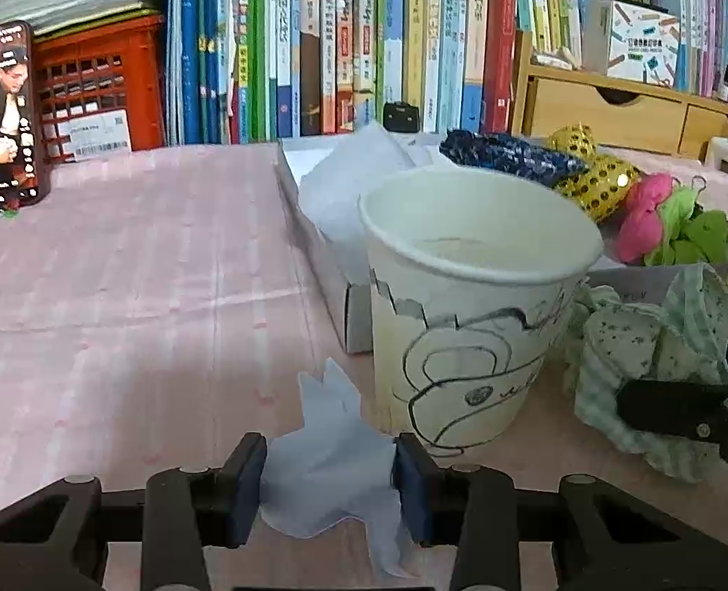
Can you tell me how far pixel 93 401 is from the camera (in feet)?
0.641

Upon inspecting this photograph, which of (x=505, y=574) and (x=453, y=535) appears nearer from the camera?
(x=505, y=574)

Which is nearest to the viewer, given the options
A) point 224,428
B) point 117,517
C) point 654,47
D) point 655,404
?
point 117,517

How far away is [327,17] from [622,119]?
1.159 ft

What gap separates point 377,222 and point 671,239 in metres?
0.223

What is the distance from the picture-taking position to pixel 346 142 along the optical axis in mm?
265

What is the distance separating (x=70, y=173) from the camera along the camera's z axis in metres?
0.410

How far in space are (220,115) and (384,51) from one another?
0.615ft

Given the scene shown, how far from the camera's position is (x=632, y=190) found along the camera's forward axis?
312mm

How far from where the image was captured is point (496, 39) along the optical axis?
0.501 metres

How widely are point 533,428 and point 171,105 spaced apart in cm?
43.1

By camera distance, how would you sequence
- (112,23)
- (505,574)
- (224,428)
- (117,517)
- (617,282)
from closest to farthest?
(505,574), (117,517), (224,428), (617,282), (112,23)

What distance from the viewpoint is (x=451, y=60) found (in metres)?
0.527

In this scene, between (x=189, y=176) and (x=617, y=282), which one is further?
(x=189, y=176)

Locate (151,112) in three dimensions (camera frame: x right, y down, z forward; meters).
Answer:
(-0.192, -0.169, 0.432)

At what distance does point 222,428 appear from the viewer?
19.1cm

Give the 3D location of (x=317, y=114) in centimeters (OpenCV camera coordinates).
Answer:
(-4.6, -18.9, 52.5)

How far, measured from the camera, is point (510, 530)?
0.246 ft

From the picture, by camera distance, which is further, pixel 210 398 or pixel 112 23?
pixel 112 23

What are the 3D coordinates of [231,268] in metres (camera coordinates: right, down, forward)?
(-0.073, -0.015, 0.286)

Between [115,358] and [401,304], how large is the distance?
14.5 cm

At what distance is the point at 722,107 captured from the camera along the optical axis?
21.99 inches

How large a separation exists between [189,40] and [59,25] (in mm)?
124
